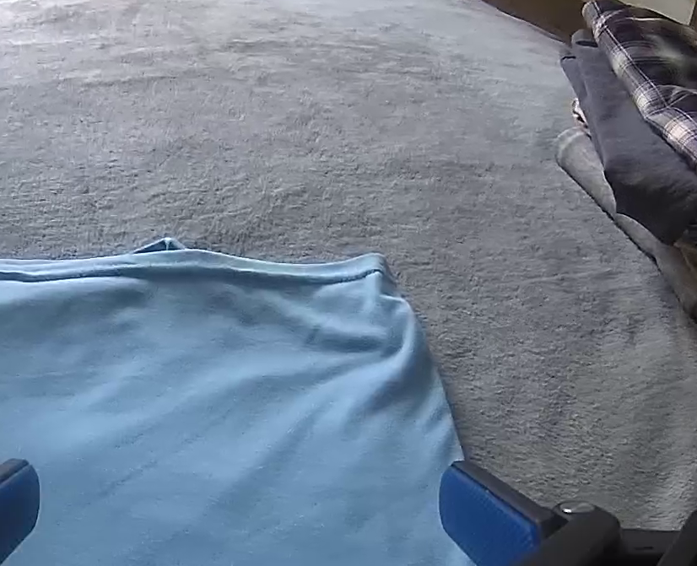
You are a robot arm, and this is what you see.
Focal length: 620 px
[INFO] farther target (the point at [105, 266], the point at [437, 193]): The point at [437, 193]
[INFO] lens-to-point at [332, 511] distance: 0.266 metres
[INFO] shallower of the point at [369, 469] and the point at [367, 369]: The point at [369, 469]
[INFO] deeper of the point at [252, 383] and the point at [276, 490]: The point at [252, 383]
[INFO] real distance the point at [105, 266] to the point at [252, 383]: 0.117 metres
